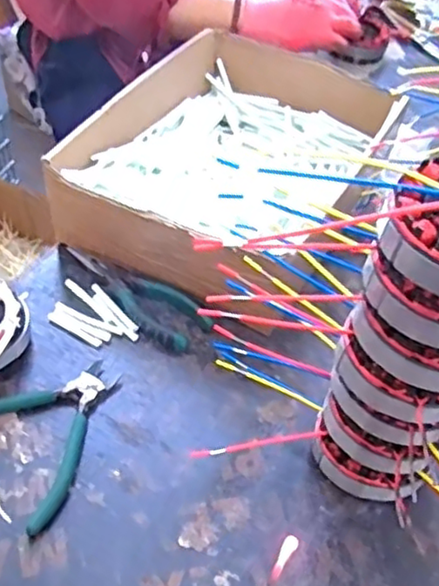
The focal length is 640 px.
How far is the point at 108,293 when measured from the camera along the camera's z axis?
579 mm

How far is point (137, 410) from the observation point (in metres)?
0.499

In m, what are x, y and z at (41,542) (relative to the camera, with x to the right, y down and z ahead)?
(-0.122, 0.172, 0.411)

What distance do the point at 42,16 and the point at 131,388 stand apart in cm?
76.3

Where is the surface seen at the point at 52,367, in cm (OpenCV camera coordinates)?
(-13.9, 6.5, 52.1)

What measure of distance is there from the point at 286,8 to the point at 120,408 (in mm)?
606

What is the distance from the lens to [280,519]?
0.436 meters

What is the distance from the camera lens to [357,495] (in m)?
0.451

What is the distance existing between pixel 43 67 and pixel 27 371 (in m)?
0.713

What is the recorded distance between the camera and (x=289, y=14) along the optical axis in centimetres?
88.2

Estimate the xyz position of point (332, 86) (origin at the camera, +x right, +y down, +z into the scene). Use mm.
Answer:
(128, -231, 805)

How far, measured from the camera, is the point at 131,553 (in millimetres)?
413

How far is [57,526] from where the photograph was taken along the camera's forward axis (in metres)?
0.423

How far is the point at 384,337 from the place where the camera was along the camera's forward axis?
14.38 inches

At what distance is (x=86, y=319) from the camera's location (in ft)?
1.833

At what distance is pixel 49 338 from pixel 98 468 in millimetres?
138
